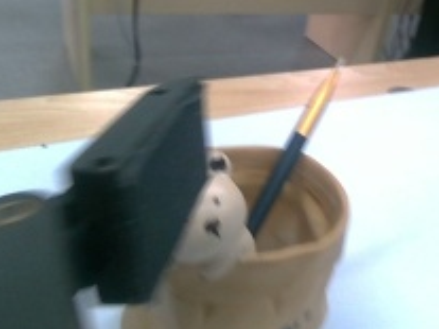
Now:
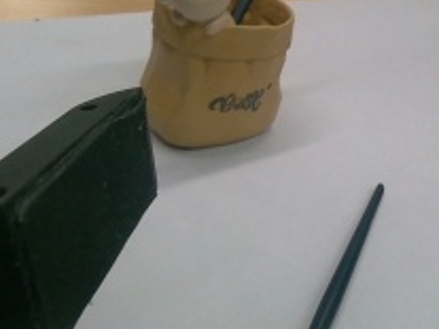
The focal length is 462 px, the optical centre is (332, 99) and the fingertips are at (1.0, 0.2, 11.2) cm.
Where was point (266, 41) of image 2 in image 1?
[301, 269]
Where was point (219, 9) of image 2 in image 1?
[223, 247]
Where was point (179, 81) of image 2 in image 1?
out of view
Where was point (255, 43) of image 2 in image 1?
[283, 275]
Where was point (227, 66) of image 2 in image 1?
[240, 306]
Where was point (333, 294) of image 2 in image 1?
out of view
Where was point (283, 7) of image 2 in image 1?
[334, 188]
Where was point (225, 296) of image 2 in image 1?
out of view
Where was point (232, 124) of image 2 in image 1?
out of view
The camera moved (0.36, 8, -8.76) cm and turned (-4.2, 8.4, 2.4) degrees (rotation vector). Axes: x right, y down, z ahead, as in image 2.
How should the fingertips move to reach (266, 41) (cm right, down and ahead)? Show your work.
Same point in image 1: (301, 269)
Lens distortion: small
With the camera's turn undone = (301, 269) rotated by (4.2, -8.4, -2.4) degrees = (240, 237)
Disparity in y = 237 − 41 = 196 px
Pixels from centre = 237 − 99 = 138 px
Depth = (focal length × move down − pixels from centre × move ahead) / disparity = (462 × 8 − 138 × (-8.76)) / 196 = (3696 − (-1208.88)) / 196 = 4904.88 / 196 = 25.0 cm
Right of the camera = (x − centre x) × depth / focal length = (266 − 332) × 25.0 / 462 = -3.6 cm
Down from the camera = (y − centre y) × depth / focal length = (41 − 99) × 25.0 / 462 = -3.1 cm
Offset = (right, down, depth) − fingertips = (-3.6, -3.1, 25.0) − (1.0, 0.2, 11.2) = (-4.6, -3.3, 13.8) cm
Would the fingertips close on that exact spot? no
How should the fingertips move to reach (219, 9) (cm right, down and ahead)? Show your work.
Same point in image 1: (223, 247)
Lens distortion: small
With the camera's turn undone = (223, 247) rotated by (4.2, -8.4, -2.4) degrees = (157, 222)
Disparity in y = 222 − 9 = 213 px
Pixels from centre = 222 − 99 = 123 px
Depth = (focal length × move down − pixels from centre × move ahead) / disparity = (462 × 8 − 123 × (-8.76)) / 213 = (3696 − (-1077.48)) / 213 = 4773.48 / 213 = 22.4 cm
Right of the camera = (x − centre x) × depth / focal length = (219 − 332) × 22.4 / 462 = -5.5 cm
Down from the camera = (y − centre y) × depth / focal length = (9 − 99) × 22.4 / 462 = -4.4 cm
Offset = (right, down, depth) − fingertips = (-5.5, -4.4, 22.4) − (1.0, 0.2, 11.2) = (-6.5, -4.6, 11.2) cm
Would the fingertips close on that exact spot? no
